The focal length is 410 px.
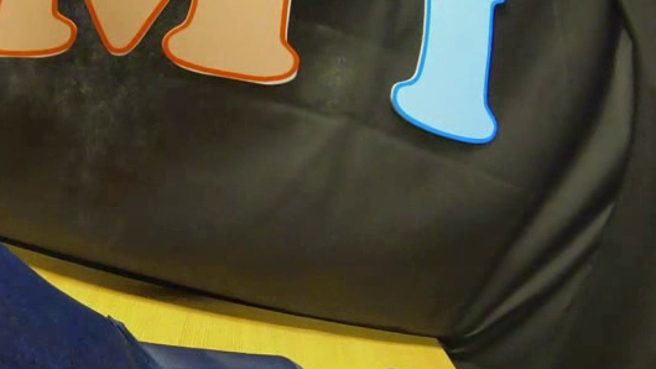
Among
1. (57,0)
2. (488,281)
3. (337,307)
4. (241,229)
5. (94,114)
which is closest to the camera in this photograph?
(57,0)

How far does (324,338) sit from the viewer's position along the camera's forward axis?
0.514 m

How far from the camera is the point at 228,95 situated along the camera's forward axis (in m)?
0.403

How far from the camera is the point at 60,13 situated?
0.300m

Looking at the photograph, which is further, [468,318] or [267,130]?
[468,318]

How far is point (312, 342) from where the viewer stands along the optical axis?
495mm

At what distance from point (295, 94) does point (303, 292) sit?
27.9cm

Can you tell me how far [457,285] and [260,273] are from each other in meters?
0.313

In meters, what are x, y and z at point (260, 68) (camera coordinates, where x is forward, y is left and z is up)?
(0.406, 0.062, 0.139)

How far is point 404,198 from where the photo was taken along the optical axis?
1.644 feet

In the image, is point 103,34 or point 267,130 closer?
point 103,34

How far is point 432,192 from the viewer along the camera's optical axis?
20.14 inches

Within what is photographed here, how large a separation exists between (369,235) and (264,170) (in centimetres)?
16.6

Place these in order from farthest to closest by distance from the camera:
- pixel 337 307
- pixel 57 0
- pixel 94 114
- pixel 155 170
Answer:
pixel 337 307
pixel 155 170
pixel 94 114
pixel 57 0

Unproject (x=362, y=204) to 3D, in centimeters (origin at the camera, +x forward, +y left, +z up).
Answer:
(48.6, -4.2, -2.7)

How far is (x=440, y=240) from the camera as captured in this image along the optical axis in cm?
54.0

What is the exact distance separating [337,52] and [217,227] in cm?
26.6

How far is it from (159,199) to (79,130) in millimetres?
127

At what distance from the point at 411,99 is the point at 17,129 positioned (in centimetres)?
46.0

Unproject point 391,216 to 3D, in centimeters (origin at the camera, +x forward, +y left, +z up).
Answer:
(50.3, -8.3, -4.2)

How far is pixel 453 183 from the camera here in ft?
1.701

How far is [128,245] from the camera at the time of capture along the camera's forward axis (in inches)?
16.63

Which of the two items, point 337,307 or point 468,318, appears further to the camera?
point 468,318
